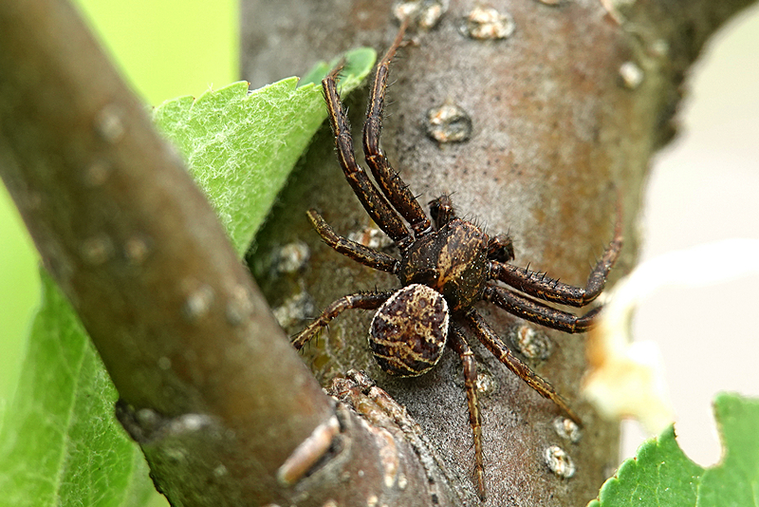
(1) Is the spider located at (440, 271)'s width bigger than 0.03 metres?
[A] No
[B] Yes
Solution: [A] No
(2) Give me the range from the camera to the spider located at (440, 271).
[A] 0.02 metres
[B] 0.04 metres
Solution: [B] 0.04 metres
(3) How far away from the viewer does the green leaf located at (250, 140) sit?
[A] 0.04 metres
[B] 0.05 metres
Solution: [A] 0.04 metres
